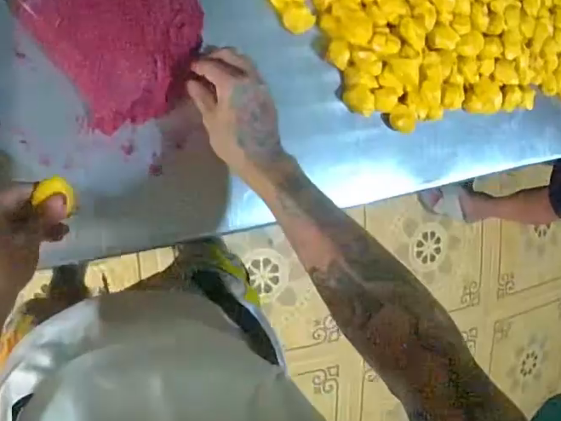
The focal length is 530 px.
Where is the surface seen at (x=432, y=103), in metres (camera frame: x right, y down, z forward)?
(0.206, -0.137, 0.668)

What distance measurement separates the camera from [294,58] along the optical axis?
618 mm

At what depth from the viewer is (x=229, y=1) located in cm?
58.5

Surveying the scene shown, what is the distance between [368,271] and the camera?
453mm

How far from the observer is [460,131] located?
27.69 inches

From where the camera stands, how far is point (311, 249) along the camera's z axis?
1.607 ft

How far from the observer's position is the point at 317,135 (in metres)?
0.644

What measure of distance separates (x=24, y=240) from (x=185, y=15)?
0.308 metres

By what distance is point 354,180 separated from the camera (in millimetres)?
673

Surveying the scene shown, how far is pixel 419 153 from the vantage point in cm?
68.8

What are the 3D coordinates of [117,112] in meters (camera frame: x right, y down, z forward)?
(-0.179, -0.109, 0.554)

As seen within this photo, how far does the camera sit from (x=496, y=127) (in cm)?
73.1

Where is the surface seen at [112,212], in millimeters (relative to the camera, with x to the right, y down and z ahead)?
(-194, 3, 585)
